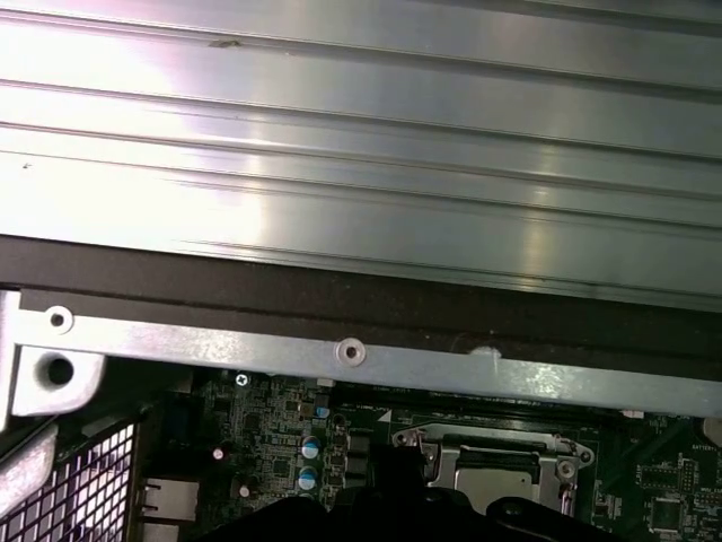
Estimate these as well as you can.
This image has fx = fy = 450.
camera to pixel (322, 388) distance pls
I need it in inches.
8.6
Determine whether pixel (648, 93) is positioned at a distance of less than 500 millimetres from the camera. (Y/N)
Y.
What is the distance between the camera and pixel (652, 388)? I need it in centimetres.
7.7
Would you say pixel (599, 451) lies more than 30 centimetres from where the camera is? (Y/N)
N.
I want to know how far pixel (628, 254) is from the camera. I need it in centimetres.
25.8
